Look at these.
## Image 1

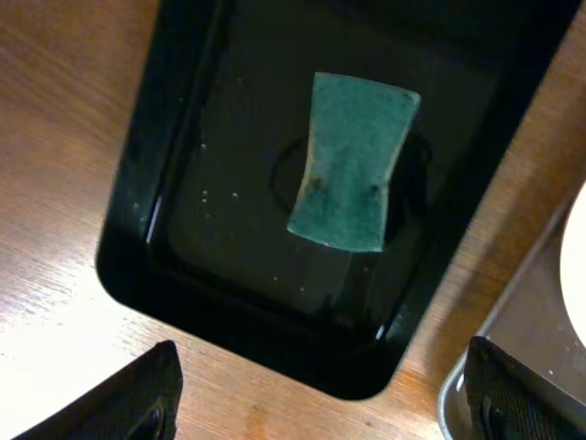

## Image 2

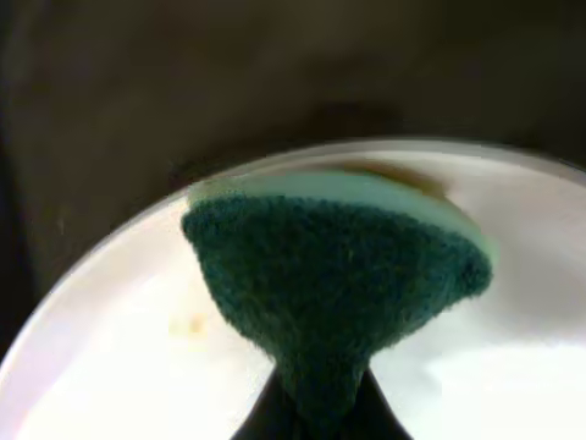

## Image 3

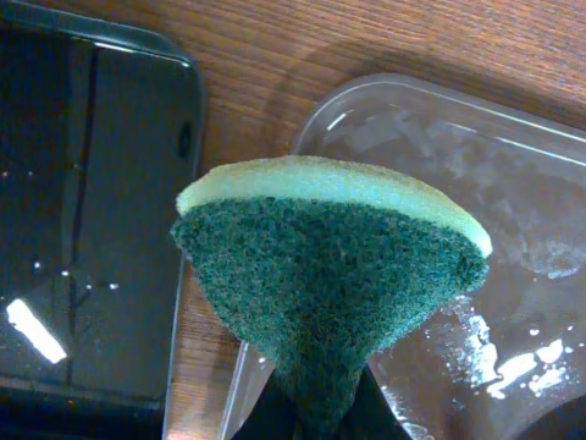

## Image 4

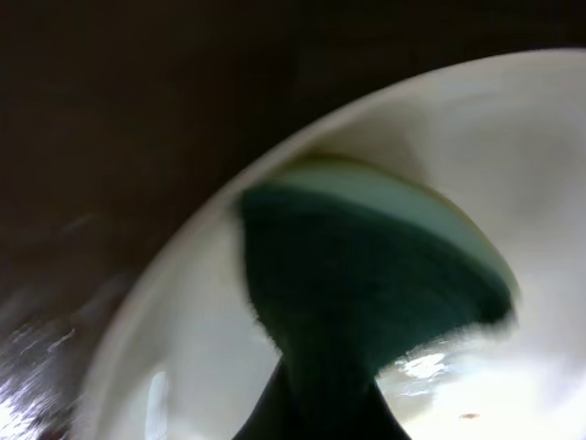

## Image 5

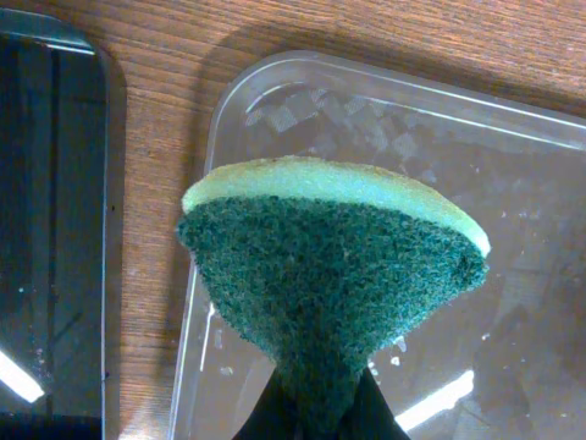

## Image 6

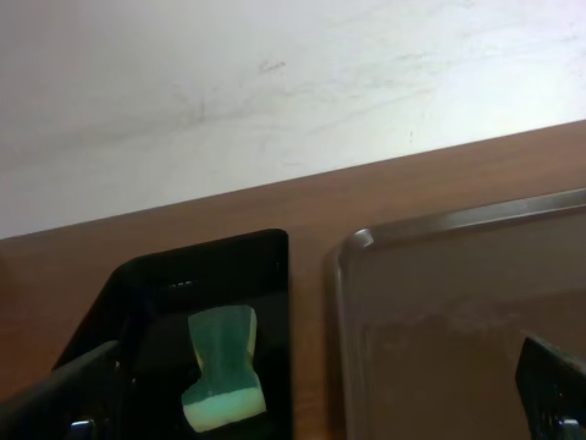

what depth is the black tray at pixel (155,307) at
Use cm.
42.6

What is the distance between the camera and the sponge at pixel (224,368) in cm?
28.4

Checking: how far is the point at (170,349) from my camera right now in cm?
36.0

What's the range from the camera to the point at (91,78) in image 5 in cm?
21.4

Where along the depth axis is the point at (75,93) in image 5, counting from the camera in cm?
21.6

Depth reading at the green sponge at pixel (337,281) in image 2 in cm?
6.7

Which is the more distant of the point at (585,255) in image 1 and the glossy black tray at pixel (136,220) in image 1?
glossy black tray at pixel (136,220) in image 1

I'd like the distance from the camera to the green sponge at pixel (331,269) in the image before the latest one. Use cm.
6.9

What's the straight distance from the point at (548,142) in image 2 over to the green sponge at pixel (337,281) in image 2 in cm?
6.3

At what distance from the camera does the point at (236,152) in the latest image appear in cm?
61.5

